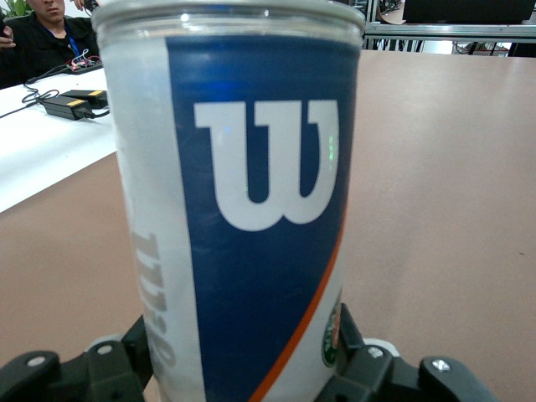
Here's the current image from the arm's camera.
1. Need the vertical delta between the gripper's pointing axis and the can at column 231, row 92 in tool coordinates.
Up: 9.4 cm.
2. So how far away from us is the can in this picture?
6.7 cm.
